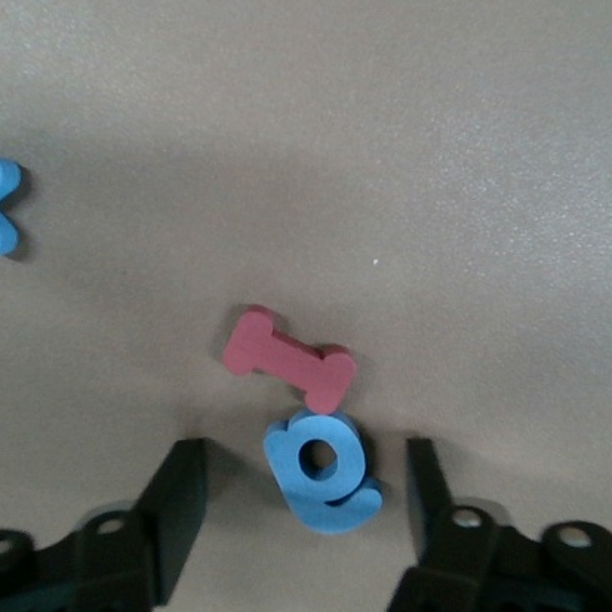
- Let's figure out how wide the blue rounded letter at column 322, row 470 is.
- 2.4 cm
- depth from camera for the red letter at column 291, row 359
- 14.4 cm
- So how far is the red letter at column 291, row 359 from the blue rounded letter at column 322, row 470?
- 3.4 cm
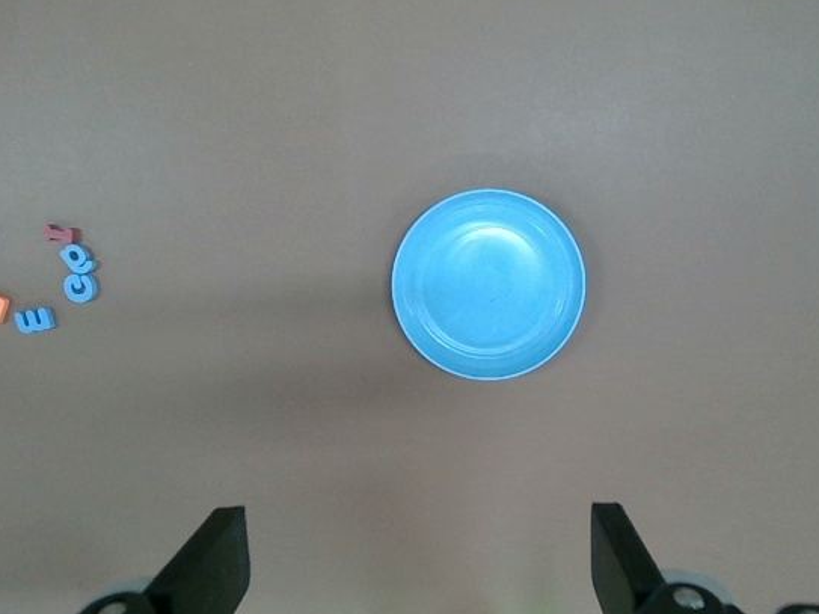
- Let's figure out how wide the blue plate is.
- 19.9 cm
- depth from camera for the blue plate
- 61.4 cm
